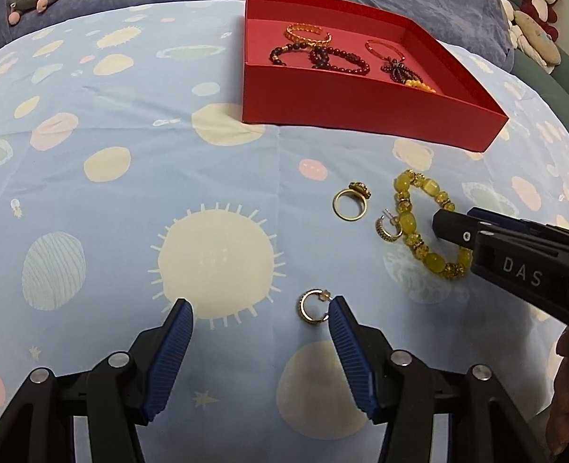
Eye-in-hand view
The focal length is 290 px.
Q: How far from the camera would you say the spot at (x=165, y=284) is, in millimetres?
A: 134 millimetres.
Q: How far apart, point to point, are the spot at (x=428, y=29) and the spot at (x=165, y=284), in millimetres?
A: Straight line: 1115 millimetres.
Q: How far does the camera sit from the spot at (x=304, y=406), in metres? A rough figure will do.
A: The depth is 0.12 metres.
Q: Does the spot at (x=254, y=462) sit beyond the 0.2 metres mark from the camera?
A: No
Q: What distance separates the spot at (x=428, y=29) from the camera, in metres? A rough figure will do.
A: The depth is 0.74 metres.
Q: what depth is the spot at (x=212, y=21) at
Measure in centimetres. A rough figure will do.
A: Approximately 30 centimetres.
